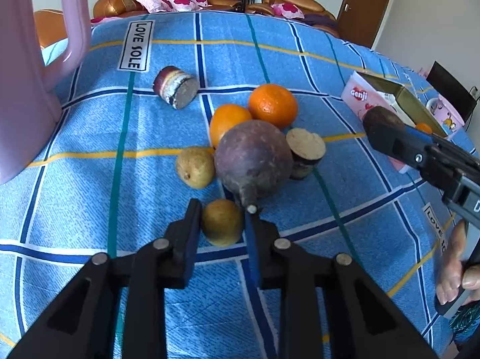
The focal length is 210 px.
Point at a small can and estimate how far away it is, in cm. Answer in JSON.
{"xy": [174, 85], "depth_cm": 16.8}
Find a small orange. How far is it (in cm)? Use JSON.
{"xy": [271, 103], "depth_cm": 16.5}
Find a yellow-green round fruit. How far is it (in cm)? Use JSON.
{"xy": [223, 221], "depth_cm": 10.3}
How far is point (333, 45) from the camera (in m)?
0.290
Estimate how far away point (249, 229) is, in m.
0.093
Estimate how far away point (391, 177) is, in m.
0.157
